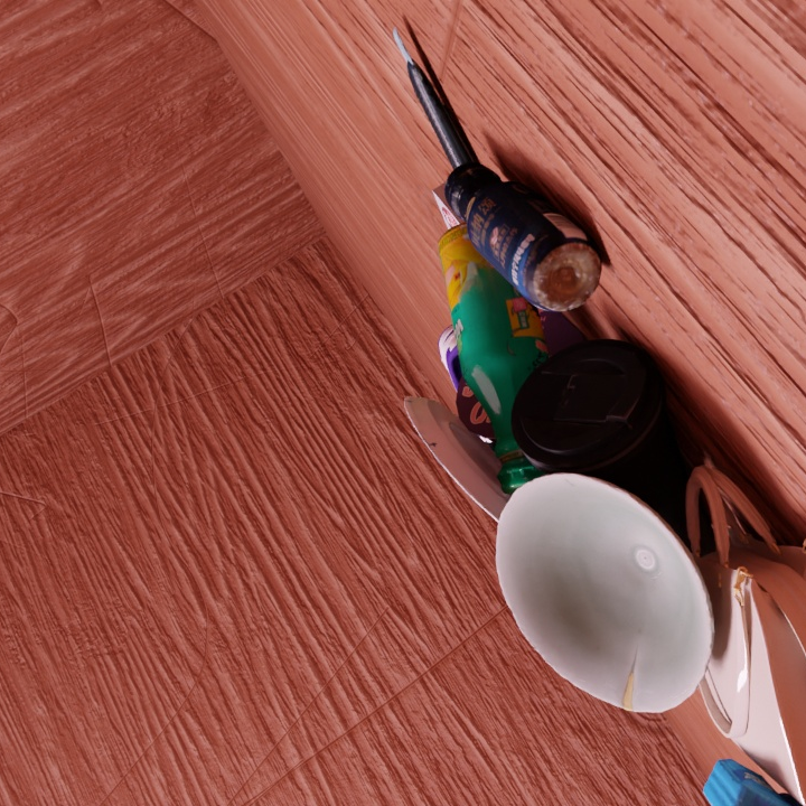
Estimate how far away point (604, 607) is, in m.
0.653
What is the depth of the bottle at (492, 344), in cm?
78.6
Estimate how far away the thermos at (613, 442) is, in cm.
75.2
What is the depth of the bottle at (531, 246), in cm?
68.8
